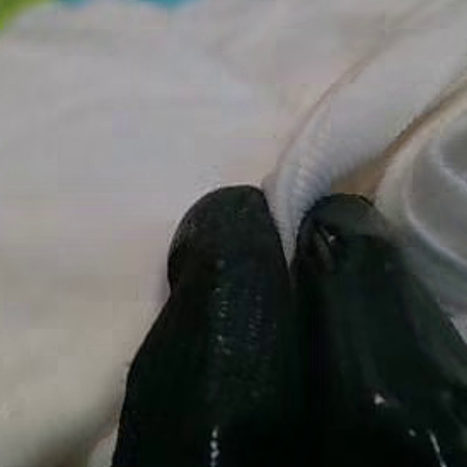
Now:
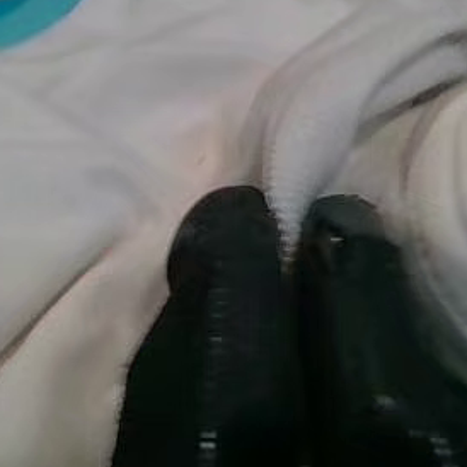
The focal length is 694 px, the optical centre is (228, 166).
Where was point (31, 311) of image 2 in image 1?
hidden
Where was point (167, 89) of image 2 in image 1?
[355, 41]
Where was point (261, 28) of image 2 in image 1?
out of view
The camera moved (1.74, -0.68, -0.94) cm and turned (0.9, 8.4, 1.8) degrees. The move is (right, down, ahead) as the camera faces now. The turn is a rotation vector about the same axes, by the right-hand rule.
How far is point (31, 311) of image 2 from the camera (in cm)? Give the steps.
In image 1: hidden, so can't triangulate
Depth ≈ 10.5 cm
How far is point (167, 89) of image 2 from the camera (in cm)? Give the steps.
In image 1: (355, 41)
Lens distortion: small
Without the rotation = (355, 41) rotated by (-0.9, -8.4, -1.8) degrees = (248, 52)
Disparity in x = 248 − 167 = 81 px
Pixels from centre = 248 − 228 = 20 px
Depth = (focal length × move right − pixels from centre × move ahead) ÷ disparity = (694 × 1.74 − 20 × (-0.94)) ÷ 81 = (1207.56 − (-18.8)) ÷ 81 = 1226.36 ÷ 81 = 15.1 cm
